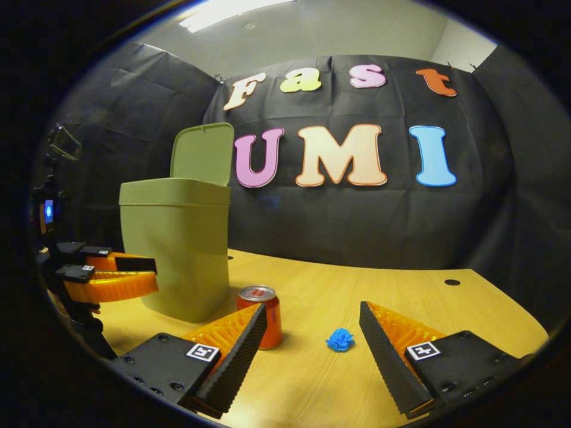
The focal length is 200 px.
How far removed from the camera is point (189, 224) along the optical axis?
0.280 meters

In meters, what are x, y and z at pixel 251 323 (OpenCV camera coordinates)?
(-0.026, 0.082, 0.107)

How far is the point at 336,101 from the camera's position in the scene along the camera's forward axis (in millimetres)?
740

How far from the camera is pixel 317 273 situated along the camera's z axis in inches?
24.47

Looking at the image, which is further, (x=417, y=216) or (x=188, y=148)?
(x=417, y=216)

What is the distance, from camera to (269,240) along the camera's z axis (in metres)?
0.887

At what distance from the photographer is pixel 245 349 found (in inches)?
3.23

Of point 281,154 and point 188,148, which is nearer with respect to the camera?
point 188,148

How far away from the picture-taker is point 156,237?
0.858 feet

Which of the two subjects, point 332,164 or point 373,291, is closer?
point 373,291

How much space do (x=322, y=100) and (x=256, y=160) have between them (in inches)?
19.10

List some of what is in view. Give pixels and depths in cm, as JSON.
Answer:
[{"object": "yellow wooden desktop", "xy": [410, 308], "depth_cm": 31.3}]

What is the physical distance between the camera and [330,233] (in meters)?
0.750

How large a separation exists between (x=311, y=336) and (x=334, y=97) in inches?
40.66

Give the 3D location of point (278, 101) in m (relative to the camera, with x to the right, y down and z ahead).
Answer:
(-0.067, -0.712, 0.885)

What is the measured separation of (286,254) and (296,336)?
578mm

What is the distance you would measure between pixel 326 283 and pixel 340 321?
0.727ft

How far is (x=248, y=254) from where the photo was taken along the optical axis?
35.05 inches
